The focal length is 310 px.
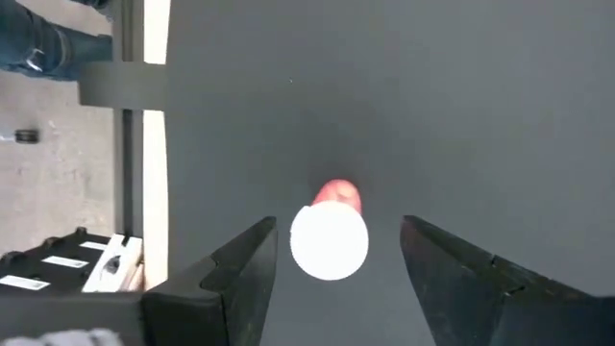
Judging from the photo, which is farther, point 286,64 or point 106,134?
point 106,134

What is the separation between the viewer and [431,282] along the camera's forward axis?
0.08m

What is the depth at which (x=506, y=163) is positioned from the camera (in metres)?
0.15

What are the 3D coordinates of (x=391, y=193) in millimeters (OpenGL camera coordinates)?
(43, -10, -162)

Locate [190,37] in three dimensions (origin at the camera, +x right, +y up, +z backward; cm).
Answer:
(-6.2, 7.2, -16.3)

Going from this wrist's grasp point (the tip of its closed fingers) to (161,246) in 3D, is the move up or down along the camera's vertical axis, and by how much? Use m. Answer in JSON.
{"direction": "down", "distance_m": 0.025}

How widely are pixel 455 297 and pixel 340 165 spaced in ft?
0.32

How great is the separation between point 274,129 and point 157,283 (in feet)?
0.40

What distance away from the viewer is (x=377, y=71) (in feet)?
0.50

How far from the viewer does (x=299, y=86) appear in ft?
0.52

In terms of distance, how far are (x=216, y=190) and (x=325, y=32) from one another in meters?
0.10

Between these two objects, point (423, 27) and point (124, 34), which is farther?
point (124, 34)

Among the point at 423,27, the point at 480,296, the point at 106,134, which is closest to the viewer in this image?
the point at 480,296

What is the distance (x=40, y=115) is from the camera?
3.481 feet

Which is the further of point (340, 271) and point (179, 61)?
point (179, 61)

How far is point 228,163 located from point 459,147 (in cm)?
12.1

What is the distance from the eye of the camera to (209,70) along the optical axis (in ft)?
0.54

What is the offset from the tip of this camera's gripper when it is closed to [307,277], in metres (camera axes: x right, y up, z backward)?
(-0.012, -0.040, -0.068)

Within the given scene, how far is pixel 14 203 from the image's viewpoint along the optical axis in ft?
3.75

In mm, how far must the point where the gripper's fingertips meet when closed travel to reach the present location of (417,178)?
68

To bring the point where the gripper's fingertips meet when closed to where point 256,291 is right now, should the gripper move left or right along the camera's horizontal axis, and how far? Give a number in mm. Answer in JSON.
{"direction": "left", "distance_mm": 24}

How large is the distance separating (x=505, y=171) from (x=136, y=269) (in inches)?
8.52

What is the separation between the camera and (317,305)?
179 mm

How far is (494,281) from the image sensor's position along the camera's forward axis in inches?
2.41

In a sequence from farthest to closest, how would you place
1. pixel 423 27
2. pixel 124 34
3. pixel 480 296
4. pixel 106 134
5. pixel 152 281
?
pixel 106 134, pixel 152 281, pixel 124 34, pixel 423 27, pixel 480 296

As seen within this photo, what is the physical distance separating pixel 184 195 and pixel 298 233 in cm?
10.0

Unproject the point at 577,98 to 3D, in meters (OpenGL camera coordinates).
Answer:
(0.123, 0.035, -0.142)
